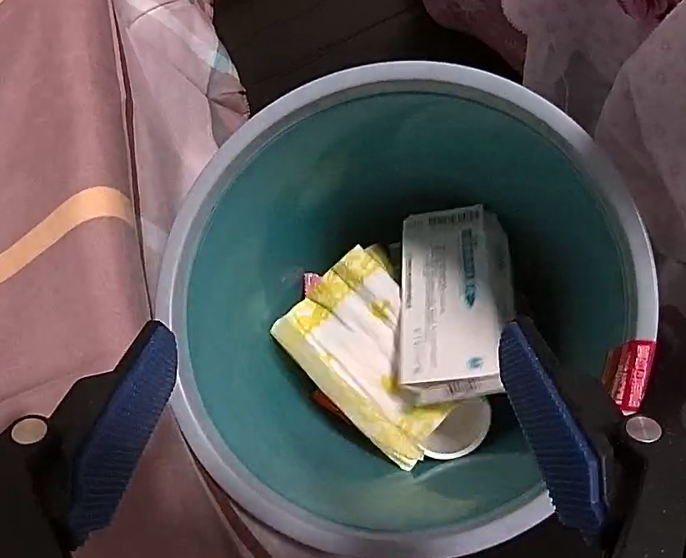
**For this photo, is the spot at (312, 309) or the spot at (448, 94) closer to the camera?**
The spot at (448, 94)

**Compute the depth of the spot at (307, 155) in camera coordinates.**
About 28.1 cm

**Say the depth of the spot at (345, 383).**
About 31.4 cm

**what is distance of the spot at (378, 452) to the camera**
About 33.0 cm

